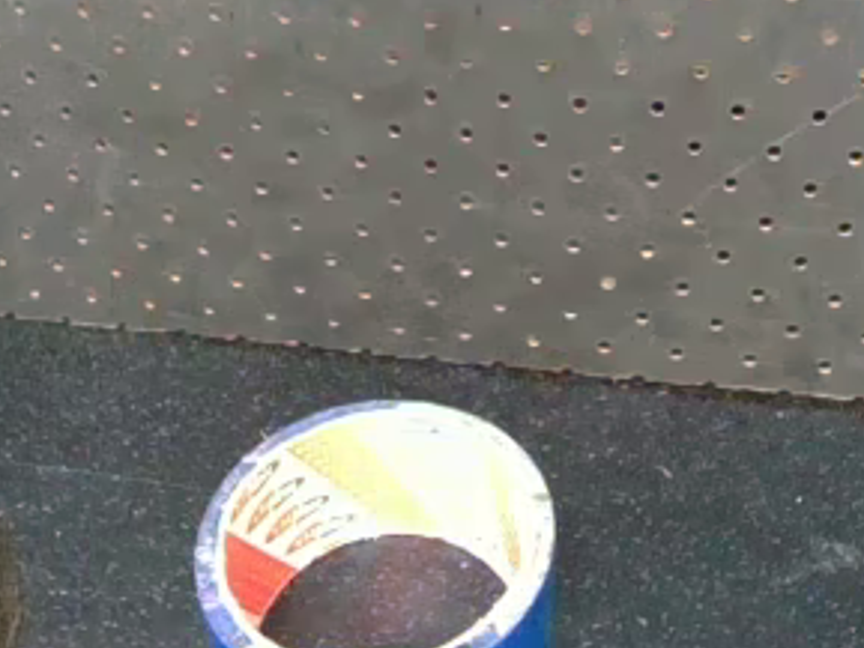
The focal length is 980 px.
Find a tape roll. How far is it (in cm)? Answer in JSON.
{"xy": [384, 470], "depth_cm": 29.1}
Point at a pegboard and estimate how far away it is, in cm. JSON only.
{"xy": [820, 52], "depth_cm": 30.8}
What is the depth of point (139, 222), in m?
0.389
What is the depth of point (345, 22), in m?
0.341
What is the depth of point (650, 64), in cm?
32.1
